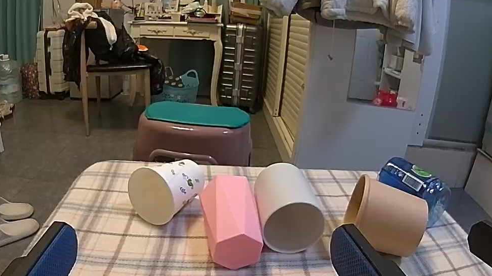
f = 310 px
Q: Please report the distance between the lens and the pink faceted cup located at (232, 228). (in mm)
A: 288
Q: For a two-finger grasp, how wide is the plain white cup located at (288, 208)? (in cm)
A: 7
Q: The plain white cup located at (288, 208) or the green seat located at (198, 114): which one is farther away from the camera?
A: green seat
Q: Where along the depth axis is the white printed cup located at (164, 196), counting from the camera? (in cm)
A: 35
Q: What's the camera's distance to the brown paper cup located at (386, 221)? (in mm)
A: 282
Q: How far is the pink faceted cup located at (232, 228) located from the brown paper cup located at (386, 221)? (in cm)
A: 17
